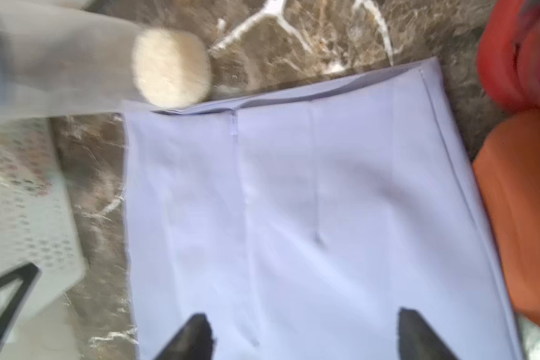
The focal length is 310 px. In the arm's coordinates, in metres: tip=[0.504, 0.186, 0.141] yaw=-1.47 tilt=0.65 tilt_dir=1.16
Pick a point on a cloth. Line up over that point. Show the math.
Cloth: pixel (304, 214)
Spot straight below the gripper: (408, 214)
Gap right in the picture ≈ -0.079 m
Gap up in the picture ≈ -0.015 m
Picture right, in the arm's axes = (cos(yaw), sin(yaw)) = (cos(-1.47), sin(-1.47)) = (0.101, -0.995)
Picture up, in the arm's axes = (-sin(yaw), cos(yaw)) = (0.995, 0.101)
Move = gap right · picture right + gap up · picture up = -0.079 · (0.101, -0.995) + (-0.015) · (0.995, 0.101) = (-0.023, 0.077) m
Goal = tip + move = (0.504, 0.186) + (-0.023, 0.077) = (0.481, 0.263) m
Distance to move = √((-0.023)² + 0.077²) = 0.080 m
Already lined up (within 0.02 m)? 0.080 ≥ 0.02, so no
